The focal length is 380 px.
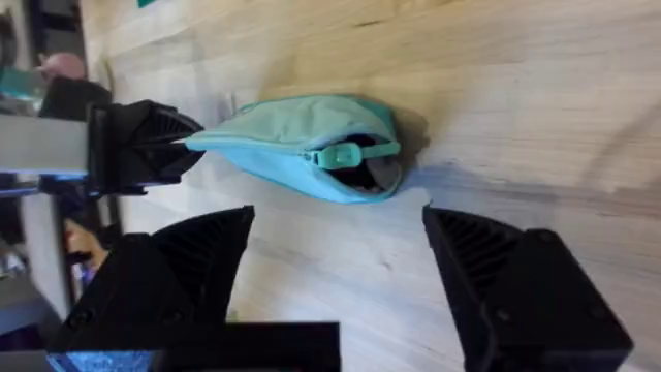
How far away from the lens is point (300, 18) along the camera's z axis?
0.375 m

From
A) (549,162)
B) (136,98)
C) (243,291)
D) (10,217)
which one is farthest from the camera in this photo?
(10,217)

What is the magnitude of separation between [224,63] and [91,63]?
549 mm

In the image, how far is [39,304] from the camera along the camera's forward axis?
2514 mm

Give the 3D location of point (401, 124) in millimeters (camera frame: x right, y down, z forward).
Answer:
(54, -46, 310)

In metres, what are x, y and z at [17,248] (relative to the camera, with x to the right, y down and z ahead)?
(-3.050, 0.650, 3.619)

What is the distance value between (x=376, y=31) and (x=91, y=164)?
0.320m

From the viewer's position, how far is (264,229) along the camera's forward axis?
0.462 metres

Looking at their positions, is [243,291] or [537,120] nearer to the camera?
[537,120]

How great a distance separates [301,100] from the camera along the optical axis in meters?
0.307

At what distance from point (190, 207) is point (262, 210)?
0.193 m

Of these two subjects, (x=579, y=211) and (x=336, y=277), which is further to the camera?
(x=336, y=277)

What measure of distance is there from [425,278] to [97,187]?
33.9 cm

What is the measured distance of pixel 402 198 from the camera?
0.319 meters

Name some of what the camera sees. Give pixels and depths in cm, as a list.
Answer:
- bag (290, 140): 27.7 cm

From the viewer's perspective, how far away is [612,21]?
0.210 metres

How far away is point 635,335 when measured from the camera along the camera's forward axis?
0.722 ft

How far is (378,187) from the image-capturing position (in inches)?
10.88
